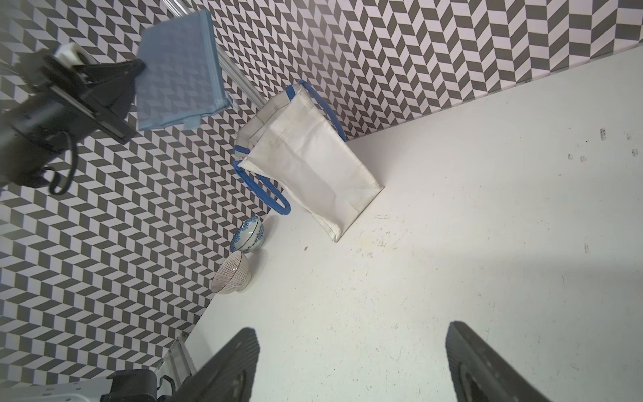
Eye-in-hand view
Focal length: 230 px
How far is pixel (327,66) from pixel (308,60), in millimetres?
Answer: approximately 56 mm
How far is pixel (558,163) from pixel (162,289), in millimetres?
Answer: approximately 902 mm
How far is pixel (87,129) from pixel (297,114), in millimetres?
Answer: approximately 289 mm
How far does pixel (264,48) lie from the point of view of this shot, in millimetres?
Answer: approximately 642 mm
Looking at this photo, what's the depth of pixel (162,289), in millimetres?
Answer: approximately 639 mm
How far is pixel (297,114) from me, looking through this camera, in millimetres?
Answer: approximately 376 mm
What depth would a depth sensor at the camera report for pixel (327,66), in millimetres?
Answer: approximately 591 mm
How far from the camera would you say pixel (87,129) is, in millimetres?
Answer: approximately 308 mm
